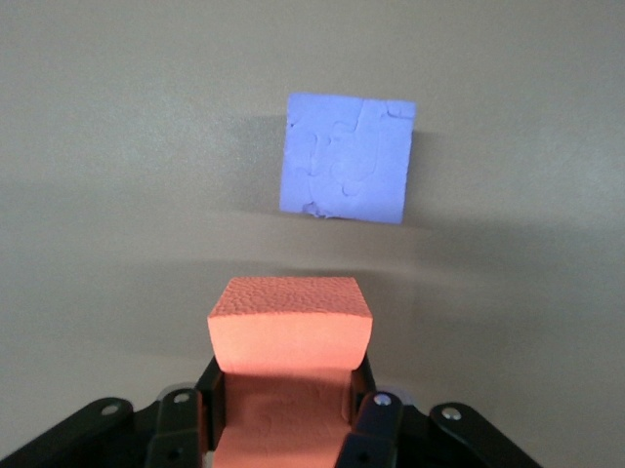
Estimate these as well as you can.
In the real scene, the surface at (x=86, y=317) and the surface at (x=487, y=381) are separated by twenty-eight centimetres, point to point.
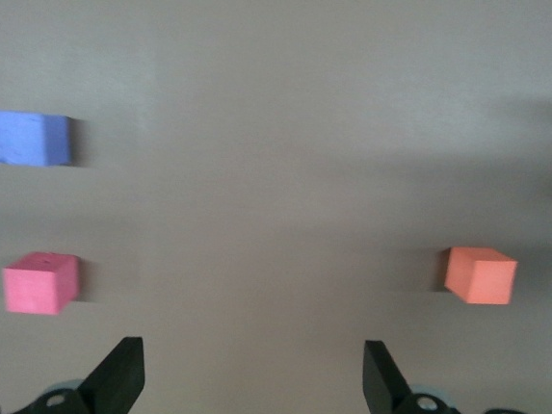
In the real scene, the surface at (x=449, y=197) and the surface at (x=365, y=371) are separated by forty-four centimetres, point to point.
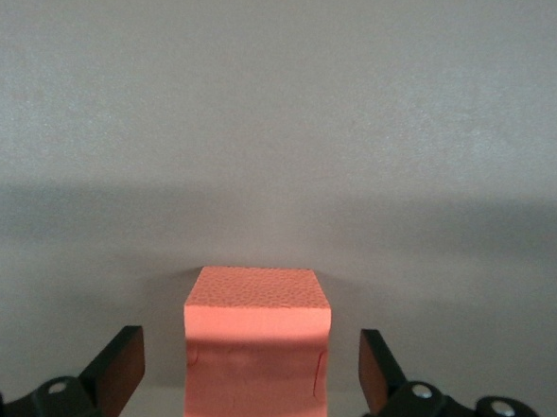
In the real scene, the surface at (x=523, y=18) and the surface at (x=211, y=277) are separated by twenty-one centimetres, point to point.
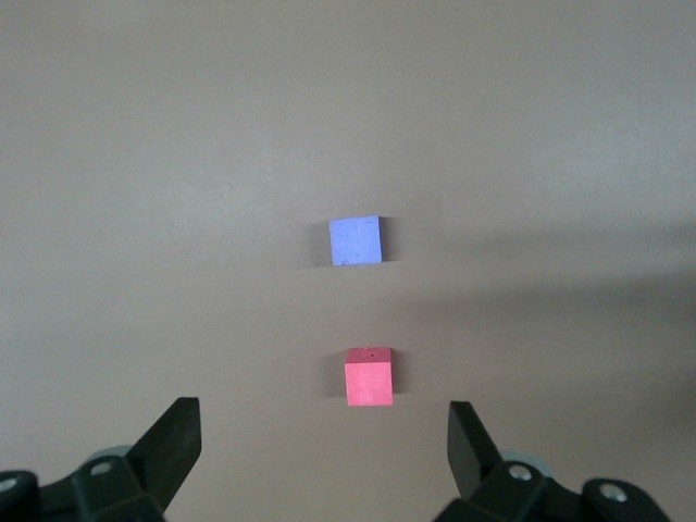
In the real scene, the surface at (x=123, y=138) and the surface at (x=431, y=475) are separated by sixty-six centimetres, point to point.
